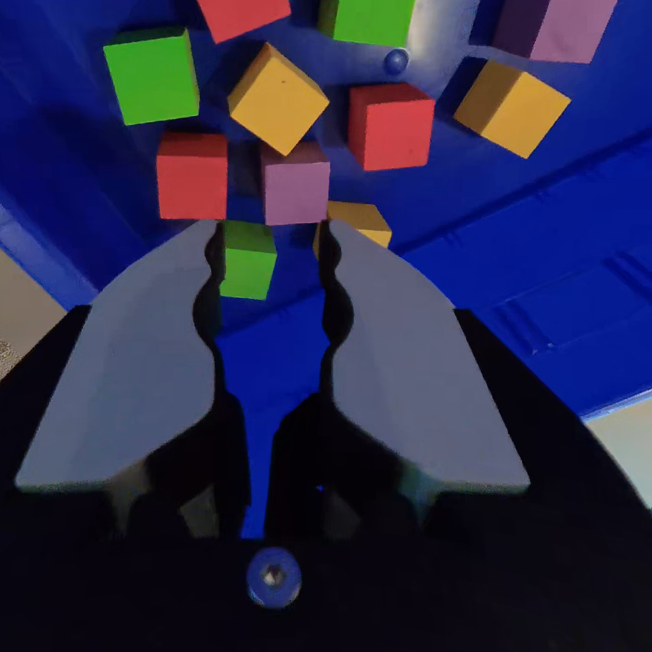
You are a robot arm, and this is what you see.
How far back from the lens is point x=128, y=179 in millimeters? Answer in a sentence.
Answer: I'd say 177 mm.
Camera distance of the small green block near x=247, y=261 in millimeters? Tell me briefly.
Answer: Close to 188 mm.
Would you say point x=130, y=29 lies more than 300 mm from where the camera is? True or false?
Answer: false
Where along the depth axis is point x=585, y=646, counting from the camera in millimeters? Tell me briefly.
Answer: Roughly 54 mm.
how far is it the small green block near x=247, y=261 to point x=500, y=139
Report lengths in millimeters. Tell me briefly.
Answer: Estimated: 109 mm.
